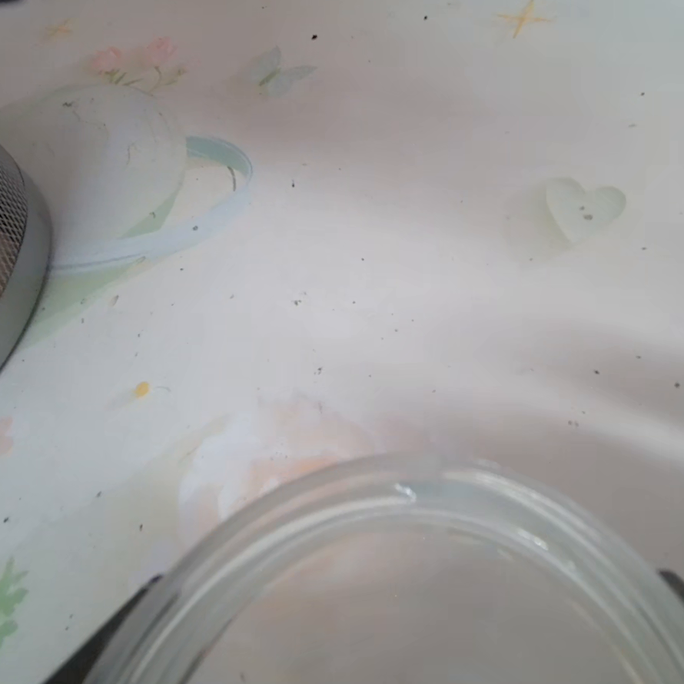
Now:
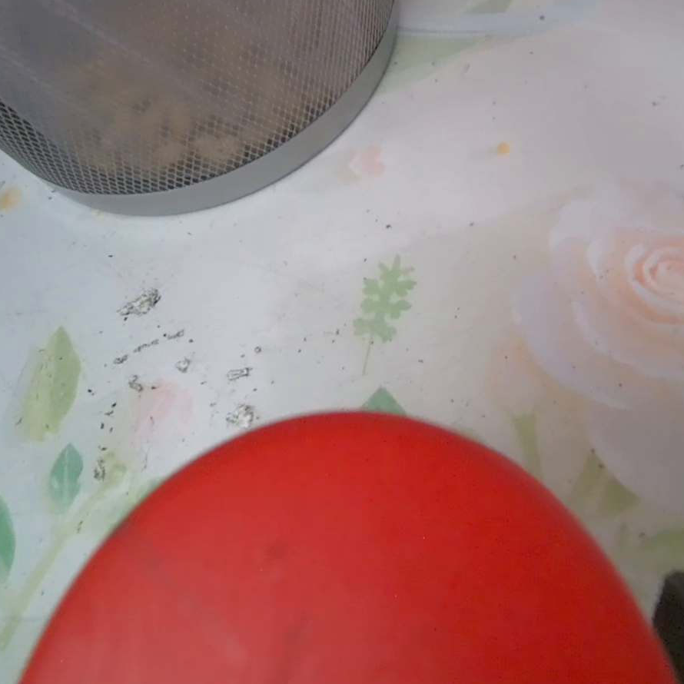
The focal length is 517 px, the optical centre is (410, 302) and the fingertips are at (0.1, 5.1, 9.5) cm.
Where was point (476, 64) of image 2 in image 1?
[125, 294]
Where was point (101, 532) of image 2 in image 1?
out of view
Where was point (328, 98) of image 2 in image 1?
out of view
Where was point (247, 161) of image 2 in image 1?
out of view
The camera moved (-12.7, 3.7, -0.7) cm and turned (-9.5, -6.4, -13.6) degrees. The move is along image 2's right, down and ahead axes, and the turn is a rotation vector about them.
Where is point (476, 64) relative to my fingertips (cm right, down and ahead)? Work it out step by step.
Same point in image 1: (125, 294)
Lens distortion: small
Without the rotation = (125, 294) rotated by (9.5, 6.4, 13.6) degrees = (209, 152)
Parallax in x = 209 - 476 = -267 px
Pixels from centre = 209 - 410 = -201 px
Depth = (focal length * move right - pixels from centre * move ahead) / parallax = (517 * (-12.7) - (-201) * (-0.7)) / (-267) = (-6565.9 - 140.7) / (-267) = -6706.6 / (-267) = 25.1 cm
Right of the camera ~ 3.2 cm
Down from the camera ~ -10.8 cm
Offset = (right, down, depth) - fingertips = (3.2, -10.8, 25.1) - (0.1, 5.1, 9.5) = (3.1, -15.9, 15.6) cm
Between the fingers? no
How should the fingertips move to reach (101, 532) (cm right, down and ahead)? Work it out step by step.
Same point in image 1: out of view, so can't triangulate
Depth ~ 18.4 cm
Right of the camera ~ -11.0 cm
Down from the camera ~ 7.6 cm
Offset = (right, down, depth) - fingertips = (-11.0, 7.6, 18.4) - (0.1, 5.1, 9.5) = (-11.1, 2.5, 8.9) cm
Between the fingers? no
